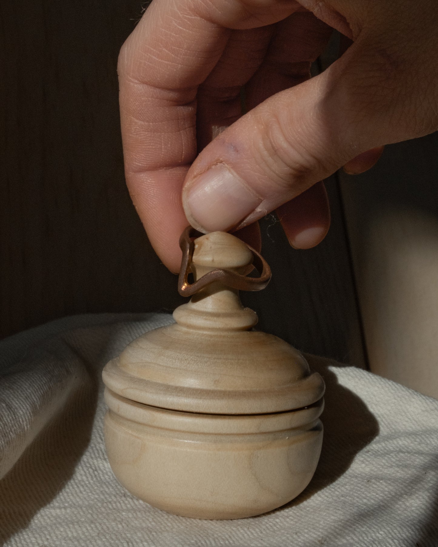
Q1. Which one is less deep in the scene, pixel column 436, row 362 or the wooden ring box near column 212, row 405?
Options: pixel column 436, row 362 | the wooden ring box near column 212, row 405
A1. the wooden ring box near column 212, row 405

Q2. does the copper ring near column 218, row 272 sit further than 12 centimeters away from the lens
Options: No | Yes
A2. Yes

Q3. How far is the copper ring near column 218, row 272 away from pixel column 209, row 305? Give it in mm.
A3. 10 millimeters

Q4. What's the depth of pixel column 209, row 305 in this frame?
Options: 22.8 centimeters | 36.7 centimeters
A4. 22.8 centimeters

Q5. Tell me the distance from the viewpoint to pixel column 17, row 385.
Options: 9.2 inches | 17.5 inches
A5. 9.2 inches

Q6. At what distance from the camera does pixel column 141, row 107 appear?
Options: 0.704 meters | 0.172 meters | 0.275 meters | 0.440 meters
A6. 0.275 meters

